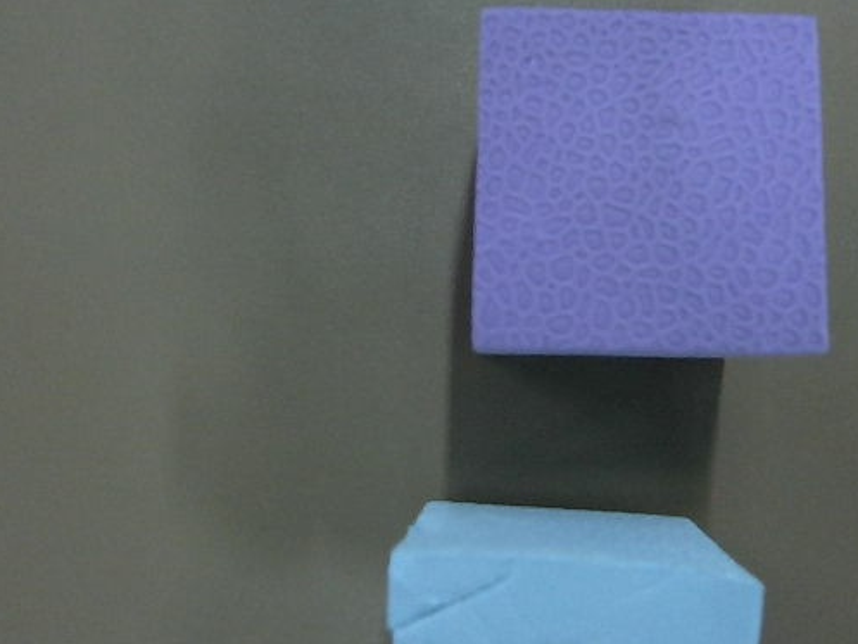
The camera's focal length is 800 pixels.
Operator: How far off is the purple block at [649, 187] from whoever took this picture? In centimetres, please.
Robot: 13.9 cm
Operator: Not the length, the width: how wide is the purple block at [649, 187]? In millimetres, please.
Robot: 60 mm
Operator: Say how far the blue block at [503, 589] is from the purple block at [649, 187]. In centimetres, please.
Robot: 7.1 cm
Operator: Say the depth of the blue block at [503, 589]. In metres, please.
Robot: 0.129 m
